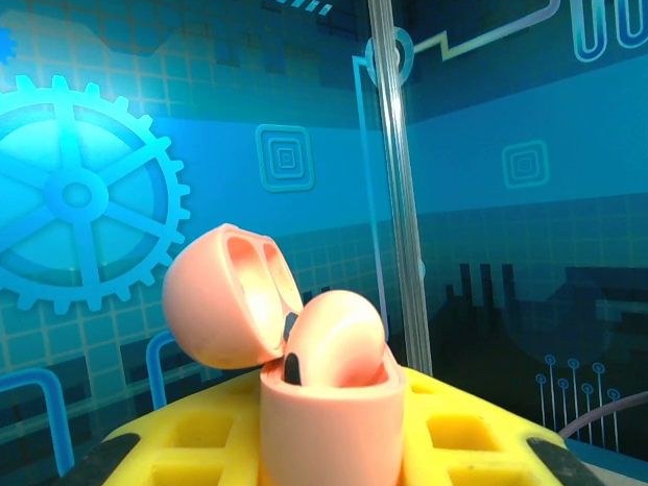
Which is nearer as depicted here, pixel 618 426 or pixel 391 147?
pixel 618 426

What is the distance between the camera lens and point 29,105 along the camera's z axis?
474mm

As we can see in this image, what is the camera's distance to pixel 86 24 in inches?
20.29

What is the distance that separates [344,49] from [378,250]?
0.413 m

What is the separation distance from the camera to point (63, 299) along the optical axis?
1.603 feet

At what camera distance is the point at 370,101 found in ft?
2.799

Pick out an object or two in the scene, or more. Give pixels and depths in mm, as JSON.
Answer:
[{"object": "gear-printed back wall", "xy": [75, 192], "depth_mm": 502}]

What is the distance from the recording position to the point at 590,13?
598 mm

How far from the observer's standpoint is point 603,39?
0.589m

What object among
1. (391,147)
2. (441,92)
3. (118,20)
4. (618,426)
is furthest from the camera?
(391,147)

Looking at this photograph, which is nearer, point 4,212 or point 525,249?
point 4,212

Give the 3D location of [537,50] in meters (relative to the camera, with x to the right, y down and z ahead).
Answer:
(0.350, -0.314, 0.656)

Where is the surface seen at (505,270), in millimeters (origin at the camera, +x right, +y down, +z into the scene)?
(334, 51, 743)

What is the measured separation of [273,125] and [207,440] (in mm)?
674

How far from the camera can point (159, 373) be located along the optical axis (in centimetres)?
55.8

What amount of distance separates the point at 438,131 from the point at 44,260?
695mm

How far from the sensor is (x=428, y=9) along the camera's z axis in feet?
2.607

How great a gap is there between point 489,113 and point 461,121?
0.056m
